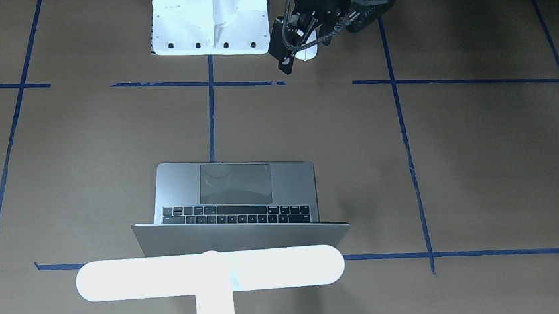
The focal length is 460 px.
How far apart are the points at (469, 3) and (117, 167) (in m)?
0.928
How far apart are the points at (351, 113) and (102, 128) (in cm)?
51.7
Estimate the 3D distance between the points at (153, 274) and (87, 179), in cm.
48.4
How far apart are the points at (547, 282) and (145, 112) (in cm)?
84.1
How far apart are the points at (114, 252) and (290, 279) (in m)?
0.456
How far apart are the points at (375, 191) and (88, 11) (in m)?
0.765
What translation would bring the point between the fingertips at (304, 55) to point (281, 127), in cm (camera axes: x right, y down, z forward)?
-1.7, 6.8, 24.8
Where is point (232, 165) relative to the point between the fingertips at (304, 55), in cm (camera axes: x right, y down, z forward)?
-11.6, 15.2, 19.6
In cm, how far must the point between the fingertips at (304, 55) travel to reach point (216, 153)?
28.8
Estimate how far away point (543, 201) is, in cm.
91.9
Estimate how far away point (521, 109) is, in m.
1.012
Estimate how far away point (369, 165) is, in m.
0.931
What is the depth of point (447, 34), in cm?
108.4
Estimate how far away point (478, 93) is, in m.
1.018
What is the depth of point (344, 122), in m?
0.971
